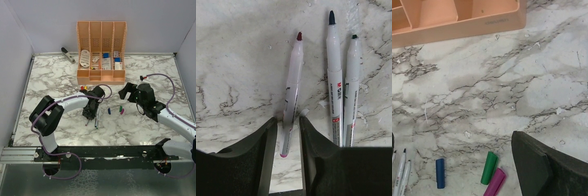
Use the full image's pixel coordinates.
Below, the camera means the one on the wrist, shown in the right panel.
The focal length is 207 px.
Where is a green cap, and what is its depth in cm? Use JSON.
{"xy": [490, 167], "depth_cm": 26.0}
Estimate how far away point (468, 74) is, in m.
0.30
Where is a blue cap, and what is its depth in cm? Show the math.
Location: (440, 173)
Endpoints: (439, 158), (441, 188)
Size in pixels = sqrt((441 - 439)**2 + (188 - 158)**2) = 30 px
Actual size ~ 4.2 cm
Distance from the camera = focal length * actual size / size in pixels = 207 * 4.2 / 30 = 29.0 cm
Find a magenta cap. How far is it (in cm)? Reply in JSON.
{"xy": [495, 183], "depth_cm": 25.5}
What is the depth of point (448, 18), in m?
0.30
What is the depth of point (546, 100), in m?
0.25
